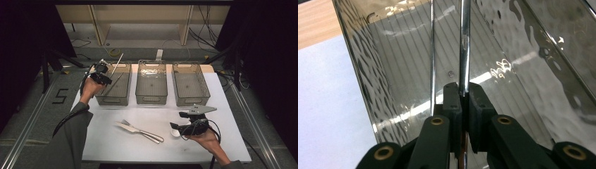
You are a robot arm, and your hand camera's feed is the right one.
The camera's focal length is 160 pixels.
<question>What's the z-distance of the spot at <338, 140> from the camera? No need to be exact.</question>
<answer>Around 18 centimeters.</answer>
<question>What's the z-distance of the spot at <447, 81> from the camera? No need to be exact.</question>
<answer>Around 20 centimeters.</answer>
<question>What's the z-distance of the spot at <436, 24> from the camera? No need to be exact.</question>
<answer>Around 22 centimeters.</answer>
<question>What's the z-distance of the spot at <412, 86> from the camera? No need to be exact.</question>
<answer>Around 19 centimeters.</answer>
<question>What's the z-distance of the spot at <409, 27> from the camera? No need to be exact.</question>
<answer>Around 22 centimeters.</answer>
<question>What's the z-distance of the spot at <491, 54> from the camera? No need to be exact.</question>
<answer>Around 20 centimeters.</answer>
